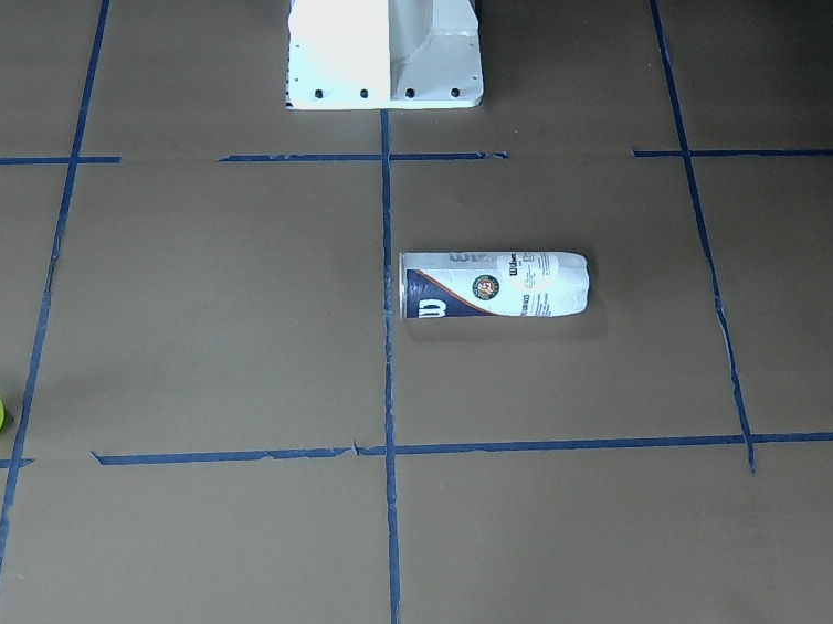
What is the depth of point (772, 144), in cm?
102.9
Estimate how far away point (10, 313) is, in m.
0.881
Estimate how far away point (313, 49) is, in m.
1.046
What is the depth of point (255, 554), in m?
0.781
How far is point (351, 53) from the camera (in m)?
1.035
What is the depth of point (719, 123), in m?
1.050
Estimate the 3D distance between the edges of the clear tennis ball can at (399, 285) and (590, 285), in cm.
21.5
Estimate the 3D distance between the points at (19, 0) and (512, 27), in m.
0.697
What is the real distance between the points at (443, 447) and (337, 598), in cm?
19.1
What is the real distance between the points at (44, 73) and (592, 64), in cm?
74.6
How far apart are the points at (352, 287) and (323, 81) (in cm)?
31.1
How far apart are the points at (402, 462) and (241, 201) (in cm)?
39.5
